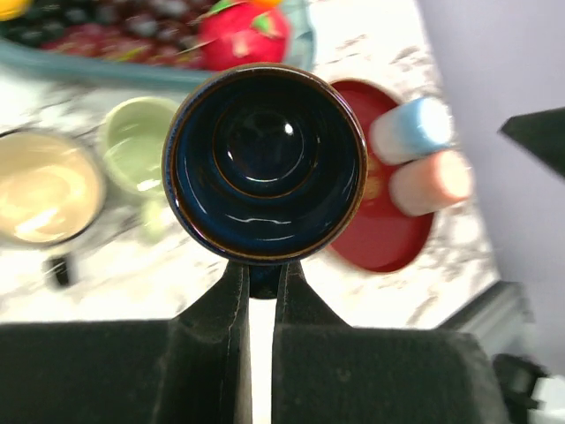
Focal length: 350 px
How wide is the small blue glazed ceramic mug, for grasping purposes (inches)? Tell me briefly.
2.5 inches
Distance of the round red lacquered tray from the lens (inches)? Tell me briefly.
Roughly 21.5 inches from the viewpoint.
